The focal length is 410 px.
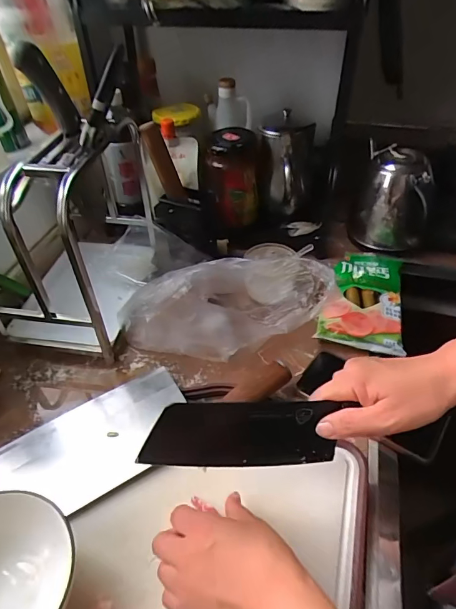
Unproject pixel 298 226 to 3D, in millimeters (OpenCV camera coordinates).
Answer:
(125, -138, 724)

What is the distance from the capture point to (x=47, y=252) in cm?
63.0

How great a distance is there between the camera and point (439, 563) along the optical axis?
56.0 cm

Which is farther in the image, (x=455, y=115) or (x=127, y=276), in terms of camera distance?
(x=455, y=115)

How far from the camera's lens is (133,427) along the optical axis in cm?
45.1

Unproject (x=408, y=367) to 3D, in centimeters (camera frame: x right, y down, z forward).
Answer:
(14.3, 5.0, 32.5)

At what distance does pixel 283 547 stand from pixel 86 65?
69.7 cm

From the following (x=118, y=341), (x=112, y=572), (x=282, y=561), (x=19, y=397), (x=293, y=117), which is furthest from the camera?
(x=293, y=117)

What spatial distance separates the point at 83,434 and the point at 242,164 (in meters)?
0.462

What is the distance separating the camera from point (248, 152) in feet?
2.147

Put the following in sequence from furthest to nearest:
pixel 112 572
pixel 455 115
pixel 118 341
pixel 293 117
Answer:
pixel 455 115 > pixel 293 117 > pixel 118 341 > pixel 112 572

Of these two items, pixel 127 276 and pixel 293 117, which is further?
pixel 293 117

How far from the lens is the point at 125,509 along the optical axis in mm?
397

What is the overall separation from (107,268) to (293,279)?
0.924 ft

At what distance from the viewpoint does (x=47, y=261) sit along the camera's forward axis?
640mm

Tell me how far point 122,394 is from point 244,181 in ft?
1.312

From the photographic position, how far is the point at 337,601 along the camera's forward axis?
0.348 metres

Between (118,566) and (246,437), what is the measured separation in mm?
166

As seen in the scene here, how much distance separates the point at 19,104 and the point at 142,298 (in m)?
0.458

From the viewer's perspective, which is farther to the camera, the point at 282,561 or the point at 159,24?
the point at 159,24

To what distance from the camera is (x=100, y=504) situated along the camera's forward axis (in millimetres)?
396

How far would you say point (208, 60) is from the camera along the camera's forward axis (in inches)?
24.74

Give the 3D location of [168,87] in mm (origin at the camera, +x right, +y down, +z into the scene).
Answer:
(-104, -379, 717)
